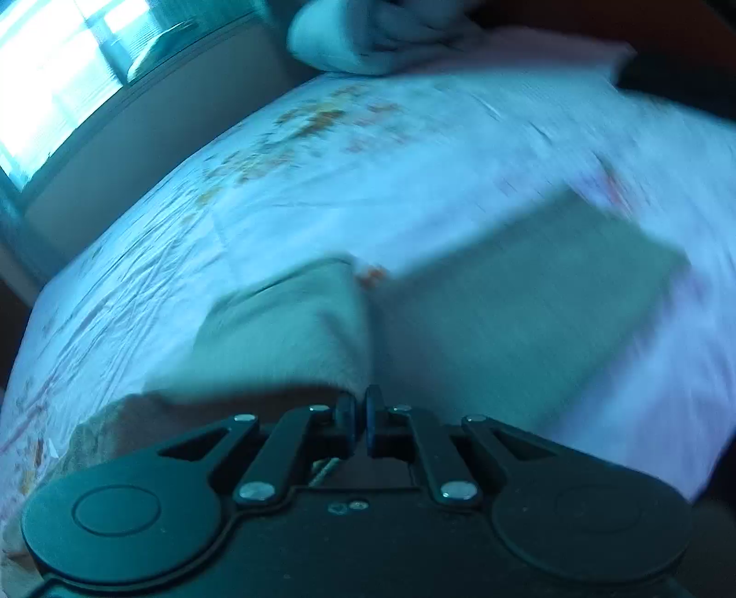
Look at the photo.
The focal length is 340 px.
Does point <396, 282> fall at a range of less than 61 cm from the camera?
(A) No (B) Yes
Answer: (B) Yes
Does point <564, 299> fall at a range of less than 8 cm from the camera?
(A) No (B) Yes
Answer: (A) No
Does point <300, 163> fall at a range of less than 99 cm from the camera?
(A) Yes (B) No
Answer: (A) Yes
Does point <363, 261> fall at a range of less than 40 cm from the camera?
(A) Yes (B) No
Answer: (A) Yes
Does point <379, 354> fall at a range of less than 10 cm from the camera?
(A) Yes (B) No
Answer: (B) No
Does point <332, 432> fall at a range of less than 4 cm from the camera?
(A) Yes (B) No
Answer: (B) No
